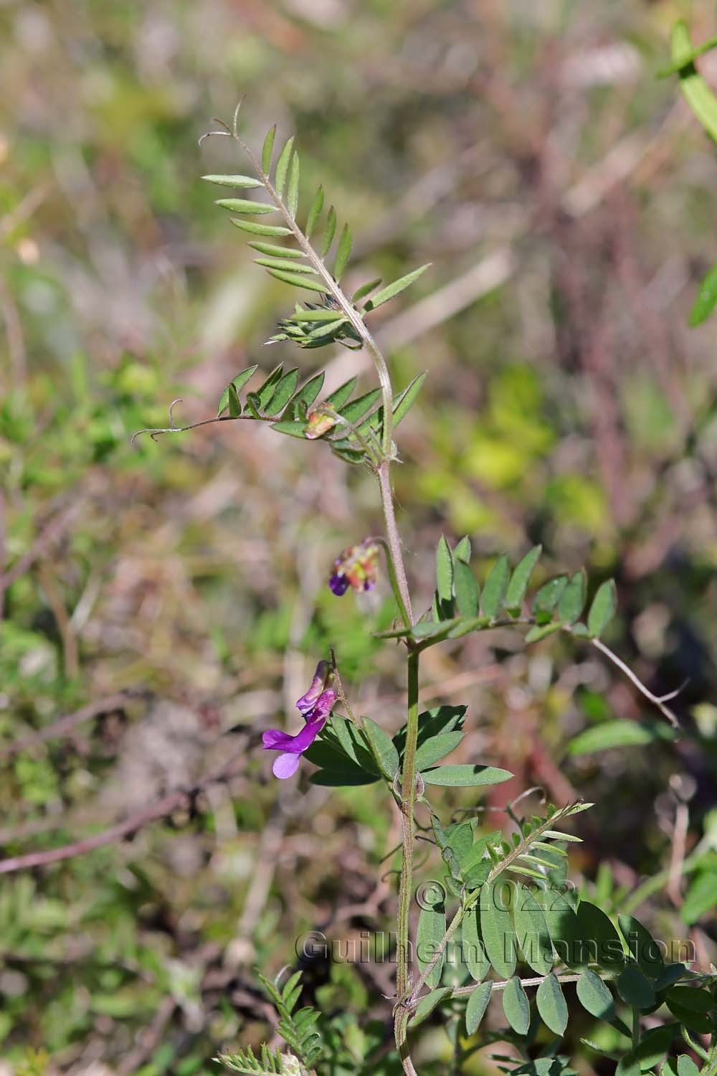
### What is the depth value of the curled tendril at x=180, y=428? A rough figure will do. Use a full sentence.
From the viewpoint of this photo, the curled tendril at x=180, y=428 is 20 cm away.

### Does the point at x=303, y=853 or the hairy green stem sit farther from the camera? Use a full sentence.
For the point at x=303, y=853 versus the hairy green stem, the deeper object is the point at x=303, y=853.

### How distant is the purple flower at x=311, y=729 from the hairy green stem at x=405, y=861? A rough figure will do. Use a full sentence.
The hairy green stem at x=405, y=861 and the purple flower at x=311, y=729 are 2 cm apart.

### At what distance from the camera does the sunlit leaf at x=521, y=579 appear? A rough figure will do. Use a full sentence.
The picture puts the sunlit leaf at x=521, y=579 at a depth of 22 cm.

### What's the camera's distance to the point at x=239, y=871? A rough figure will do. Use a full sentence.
From the look of it, the point at x=239, y=871 is 32 cm from the camera.

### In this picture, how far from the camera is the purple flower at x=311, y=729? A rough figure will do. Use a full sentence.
From the viewpoint of this photo, the purple flower at x=311, y=729 is 21 cm away.

